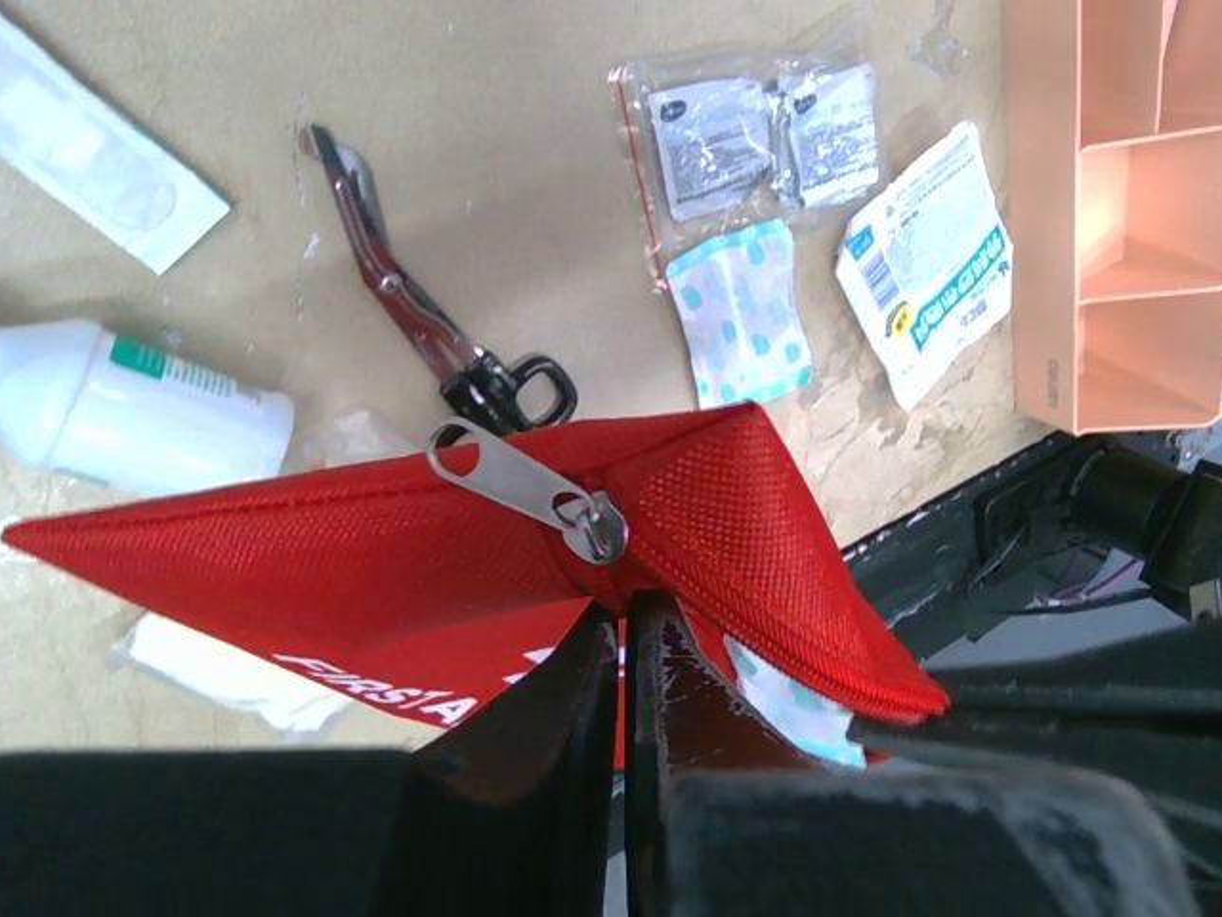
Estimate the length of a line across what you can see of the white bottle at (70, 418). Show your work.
True size ≈ 4.3 cm
Opposite edges: (57, 471), (96, 323)
Size in the image = sqrt((96 - 57)^2 + (471 - 323)^2) = 153 px
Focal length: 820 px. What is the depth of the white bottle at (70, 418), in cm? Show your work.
Depth = focal length * true size / size in the image = 820 * 4.3 / 153 = 23.0 cm
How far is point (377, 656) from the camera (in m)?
0.16
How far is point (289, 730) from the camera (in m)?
0.33
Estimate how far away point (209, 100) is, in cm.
25.0
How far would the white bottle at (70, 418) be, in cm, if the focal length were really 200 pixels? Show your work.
Depth = focal length * true size / size in the image = 200 * 4.3 / 153 = 5.6 cm
